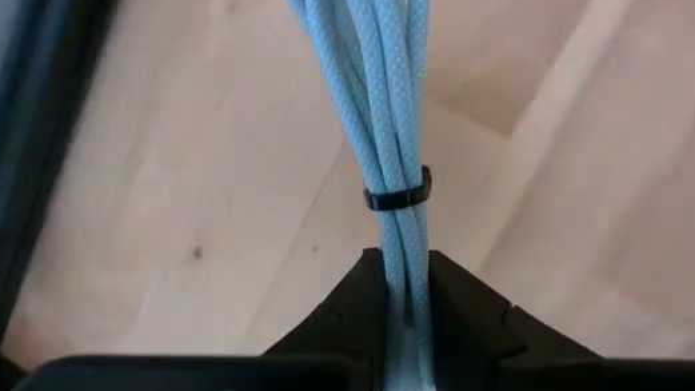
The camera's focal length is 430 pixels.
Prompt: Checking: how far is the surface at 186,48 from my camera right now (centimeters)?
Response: Estimated at 15.6 cm.

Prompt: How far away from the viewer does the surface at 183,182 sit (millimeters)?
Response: I'd say 164 mm.

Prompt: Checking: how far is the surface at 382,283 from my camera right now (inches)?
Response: Approximately 3.3 in.

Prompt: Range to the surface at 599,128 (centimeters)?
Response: Maybe 12.6 cm.

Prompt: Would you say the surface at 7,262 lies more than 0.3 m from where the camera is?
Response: No.

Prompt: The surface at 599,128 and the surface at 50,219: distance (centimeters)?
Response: Around 20.8 cm.

